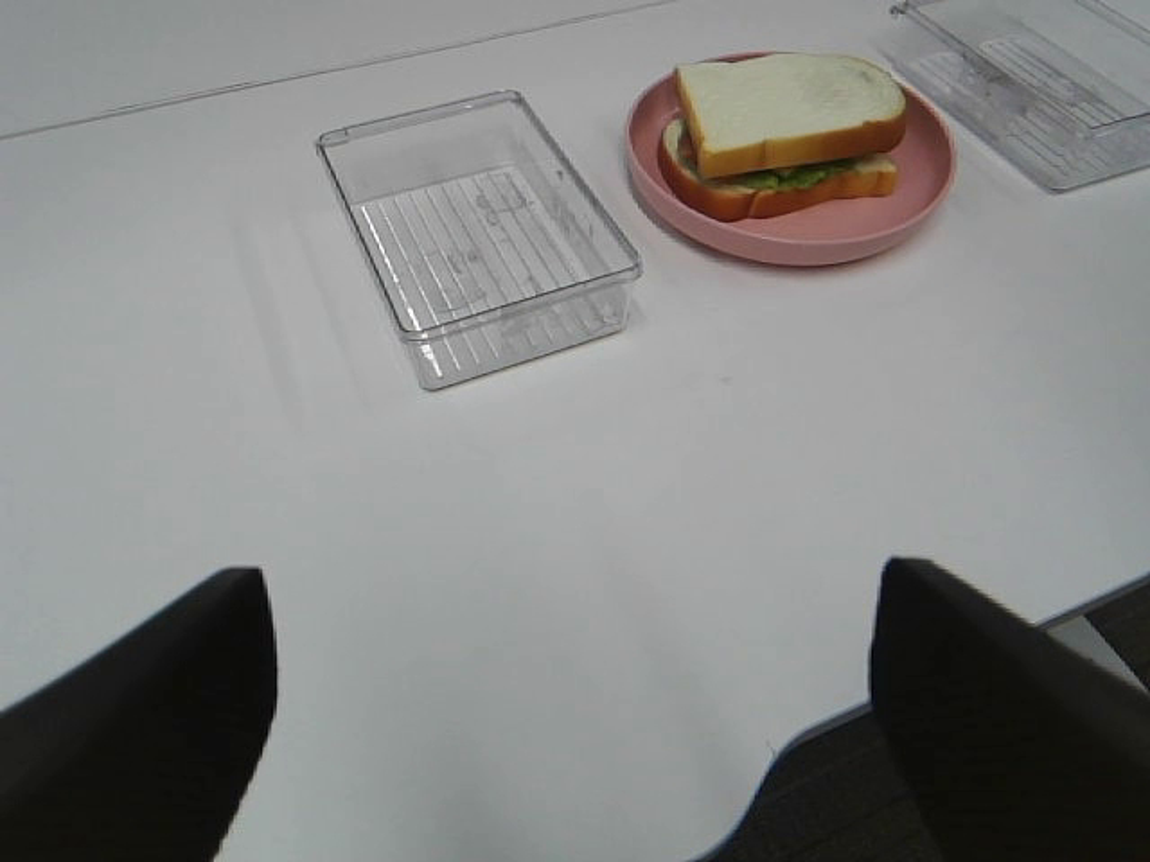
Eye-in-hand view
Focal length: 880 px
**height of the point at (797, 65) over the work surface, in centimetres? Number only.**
5.6

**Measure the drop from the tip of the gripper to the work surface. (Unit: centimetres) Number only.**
24.4

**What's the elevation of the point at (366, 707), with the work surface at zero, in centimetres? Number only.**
0.0

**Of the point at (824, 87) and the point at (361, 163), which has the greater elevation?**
point at (824, 87)

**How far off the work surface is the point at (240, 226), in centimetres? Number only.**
0.0

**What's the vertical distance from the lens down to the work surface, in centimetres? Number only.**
35.6

